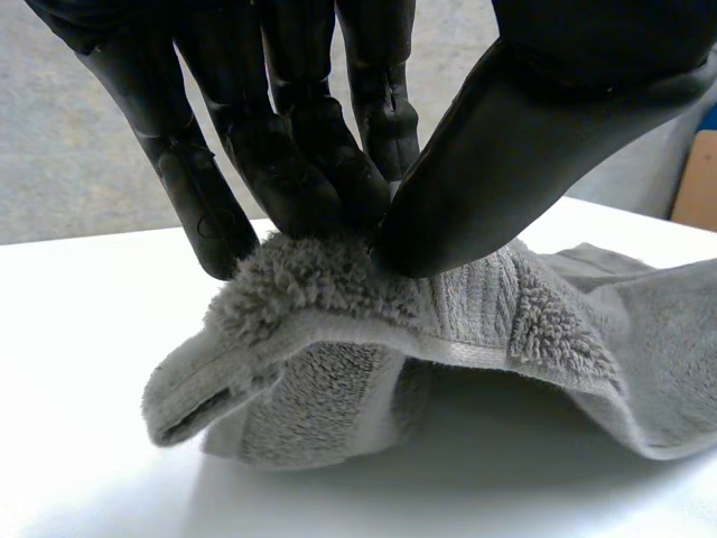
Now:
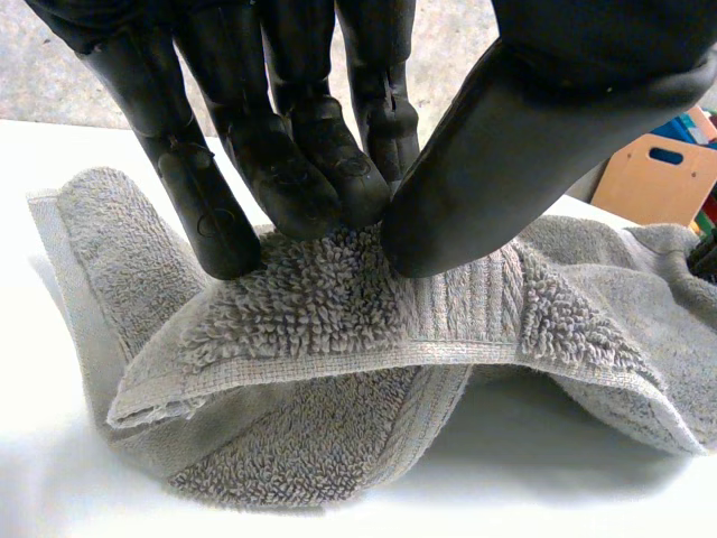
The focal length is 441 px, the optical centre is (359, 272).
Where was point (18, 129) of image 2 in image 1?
[139, 238]
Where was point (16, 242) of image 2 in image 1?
[155, 341]
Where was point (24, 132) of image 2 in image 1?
[143, 241]
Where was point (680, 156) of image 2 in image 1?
out of view
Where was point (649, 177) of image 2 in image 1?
out of view
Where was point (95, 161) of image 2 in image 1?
hidden
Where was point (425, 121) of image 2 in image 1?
hidden
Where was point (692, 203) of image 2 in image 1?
out of view
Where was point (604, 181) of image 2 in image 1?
[685, 187]
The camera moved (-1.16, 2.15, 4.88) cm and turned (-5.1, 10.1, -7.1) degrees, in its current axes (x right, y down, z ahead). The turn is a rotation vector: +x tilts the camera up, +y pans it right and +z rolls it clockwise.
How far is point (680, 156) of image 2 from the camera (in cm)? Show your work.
In image 1: out of view, so can't triangulate
Depth ≈ 118.0 cm
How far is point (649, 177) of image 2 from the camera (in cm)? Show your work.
In image 1: out of view, so can't triangulate
Depth ≈ 124.2 cm
